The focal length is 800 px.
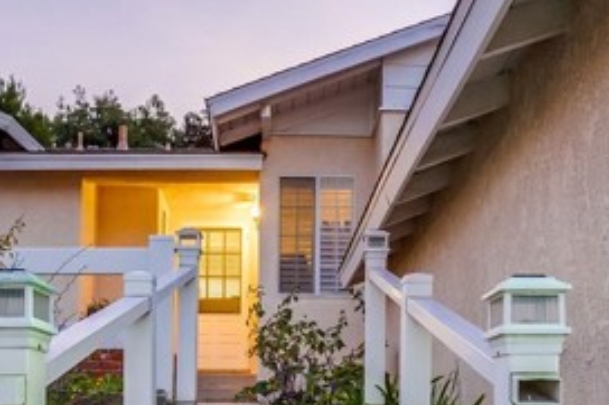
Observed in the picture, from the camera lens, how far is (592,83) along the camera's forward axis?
3.52m

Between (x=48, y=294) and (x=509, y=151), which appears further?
(x=509, y=151)

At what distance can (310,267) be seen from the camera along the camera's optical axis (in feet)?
31.5

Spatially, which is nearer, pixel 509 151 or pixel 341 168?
pixel 509 151

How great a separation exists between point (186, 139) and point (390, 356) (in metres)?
18.7

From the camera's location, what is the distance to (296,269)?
378 inches

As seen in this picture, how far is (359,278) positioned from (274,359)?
1528mm

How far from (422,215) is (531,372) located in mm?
4908

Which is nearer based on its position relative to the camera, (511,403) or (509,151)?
(511,403)

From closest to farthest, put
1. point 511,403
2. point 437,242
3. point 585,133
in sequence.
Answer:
1. point 511,403
2. point 585,133
3. point 437,242

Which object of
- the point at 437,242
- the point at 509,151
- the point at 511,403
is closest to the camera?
the point at 511,403

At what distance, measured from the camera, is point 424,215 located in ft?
22.3

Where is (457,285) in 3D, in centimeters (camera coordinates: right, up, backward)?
(106, -59, -561)

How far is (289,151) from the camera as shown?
9.94m

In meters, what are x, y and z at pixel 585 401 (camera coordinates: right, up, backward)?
(1.18, -0.84, -3.35)

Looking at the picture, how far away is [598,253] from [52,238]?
806 centimetres

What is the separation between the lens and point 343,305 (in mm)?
9365

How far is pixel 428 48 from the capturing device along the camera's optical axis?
9.54 metres

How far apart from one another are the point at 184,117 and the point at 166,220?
1606cm

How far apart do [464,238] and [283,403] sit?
2054 mm

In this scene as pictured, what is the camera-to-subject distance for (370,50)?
9.45 metres

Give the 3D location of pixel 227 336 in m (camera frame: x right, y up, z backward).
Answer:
(-1.17, -2.04, -11.94)

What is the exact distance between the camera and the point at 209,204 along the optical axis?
1211 cm
